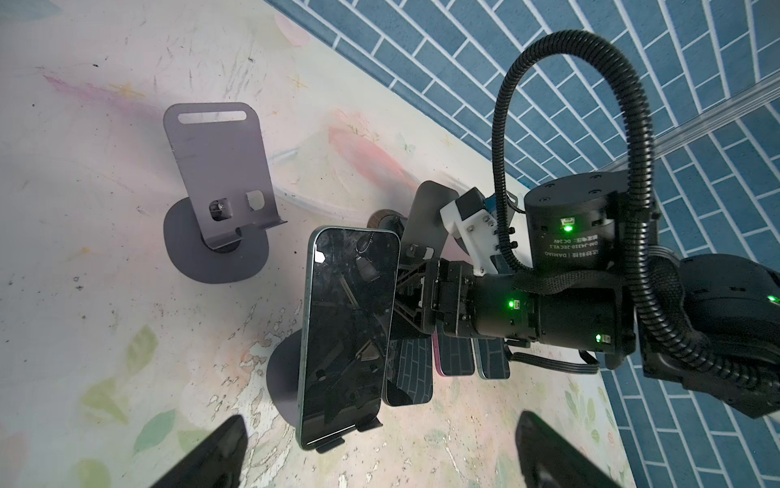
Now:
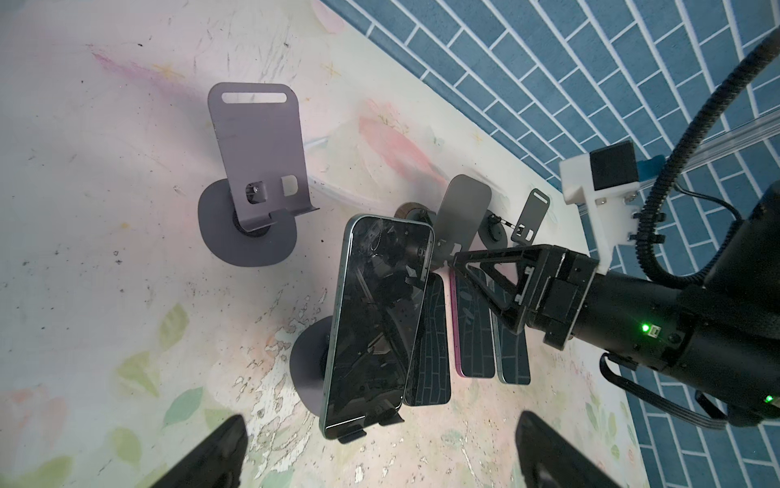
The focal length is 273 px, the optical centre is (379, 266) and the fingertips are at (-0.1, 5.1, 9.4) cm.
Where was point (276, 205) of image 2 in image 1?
[243, 220]
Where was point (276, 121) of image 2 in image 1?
[237, 139]
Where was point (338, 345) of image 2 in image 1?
[314, 355]
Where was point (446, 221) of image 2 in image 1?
[416, 226]
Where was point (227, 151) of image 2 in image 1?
[187, 171]
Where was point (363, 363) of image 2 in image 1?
[352, 371]
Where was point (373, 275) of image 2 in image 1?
[350, 283]
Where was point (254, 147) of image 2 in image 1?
[215, 165]
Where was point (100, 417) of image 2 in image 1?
[65, 449]
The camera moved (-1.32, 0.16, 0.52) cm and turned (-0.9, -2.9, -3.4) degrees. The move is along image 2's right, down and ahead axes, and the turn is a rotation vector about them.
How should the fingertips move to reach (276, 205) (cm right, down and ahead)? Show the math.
Same point in image 1: (243, 220)
Lens distortion: small
With the camera's turn undone = (243, 220) rotated by (0.9, 2.9, 3.4) degrees = (262, 209)
Parallax in x = 262 − 276 = -14 px
Pixels from centre = 262 − 379 = -117 px
Depth = (focal length × move right − pixels from centre × move ahead) ÷ parallax = (273 × (-1.32) − (-117) × 0.52) ÷ (-14) = (-360.36 − (-60.84)) ÷ (-14) = -299.52 ÷ (-14) = 21.4 cm
Right of the camera ≈ -8.1 cm
Down from the camera ≈ -4.5 cm
Offset = (right, down, depth) − fingertips = (-8.1, -4.5, 21.4) − (-0.1, 5.1, 9.4) = (-8.0, -9.6, 12.0) cm
Would the fingertips close on that exact spot? no
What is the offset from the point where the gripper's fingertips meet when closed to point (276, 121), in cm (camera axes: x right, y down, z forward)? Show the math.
Same point in image 1: (237, 139)
Lens distortion: small
With the camera's turn undone = (237, 139) rotated by (0.9, 2.9, 3.4) degrees = (261, 129)
Parallax in x = 261 − 276 = -15 px
Pixels from centre = 261 − 379 = -118 px
Depth = (focal length × move right − pixels from centre × move ahead) ÷ parallax = (273 × (-1.32) − (-118) × 0.52) ÷ (-15) = (-360.36 − (-61.36)) ÷ (-15) = -299 ÷ (-15) = 19.9 cm
Right of the camera ≈ -7.5 cm
Down from the camera ≈ -9.9 cm
Offset = (right, down, depth) − fingertips = (-7.5, -9.9, 19.9) − (-0.1, 5.1, 9.4) = (-7.4, -15.0, 10.5) cm
Would the fingertips close on that exact spot? no
